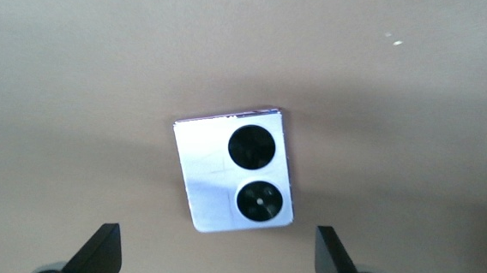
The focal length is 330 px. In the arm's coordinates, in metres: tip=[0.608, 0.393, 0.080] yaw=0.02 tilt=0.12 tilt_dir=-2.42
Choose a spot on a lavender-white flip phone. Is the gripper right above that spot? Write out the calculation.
Lavender-white flip phone: at (233, 169)
Where the gripper would land: (236, 178)
Error right in the image ≈ -0.002 m
Error up in the image ≈ 0.006 m
Image right, in the arm's axes = (cos(yaw), sin(yaw)) = (cos(0.02), sin(0.02)) = (1.000, 0.020)
Image up, in the arm's axes = (-sin(yaw), cos(yaw)) = (-0.020, 1.000)
Move = error right · image right + error up · image up = -0.002 · (1.000, 0.020) + 0.006 · (-0.020, 1.000) = (-0.002, 0.006) m
Target = tip + move = (0.608, 0.393) + (-0.002, 0.006) = (0.606, 0.399) m
Length of the move = √((-0.002)² + 0.006²) = 0.006 m
Lined up (within 0.02 m)? 0.006 < 0.02, so yes
